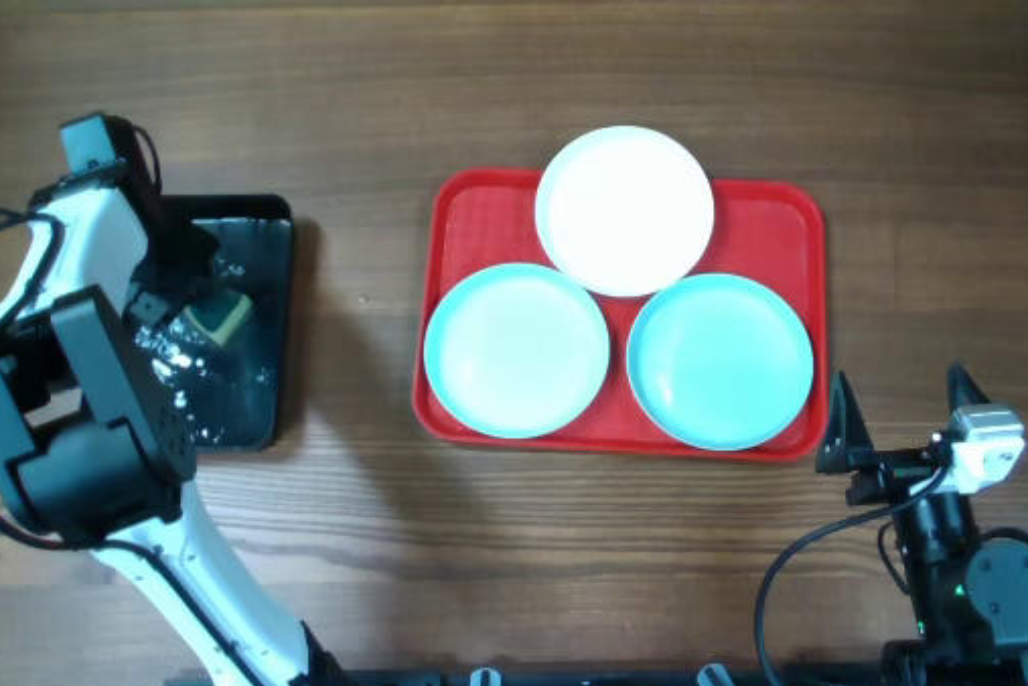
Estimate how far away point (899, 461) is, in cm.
67.8
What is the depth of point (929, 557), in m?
0.669
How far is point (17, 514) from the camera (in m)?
0.515
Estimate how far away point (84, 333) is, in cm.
50.8
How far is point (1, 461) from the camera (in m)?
0.508
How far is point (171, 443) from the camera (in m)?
0.535
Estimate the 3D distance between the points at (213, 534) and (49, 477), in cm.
12.8
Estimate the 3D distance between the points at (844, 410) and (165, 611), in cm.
49.9
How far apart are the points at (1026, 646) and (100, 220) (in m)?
0.666
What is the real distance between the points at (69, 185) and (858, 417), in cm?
61.6
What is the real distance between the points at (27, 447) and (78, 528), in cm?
5.6
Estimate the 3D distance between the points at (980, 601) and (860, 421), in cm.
16.1
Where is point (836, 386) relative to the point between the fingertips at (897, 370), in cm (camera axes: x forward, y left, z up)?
-0.9, 5.2, -1.3
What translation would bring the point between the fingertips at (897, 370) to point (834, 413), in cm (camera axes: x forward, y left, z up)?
-1.0, 5.3, -3.4
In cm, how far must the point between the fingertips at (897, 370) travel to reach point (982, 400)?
6.7
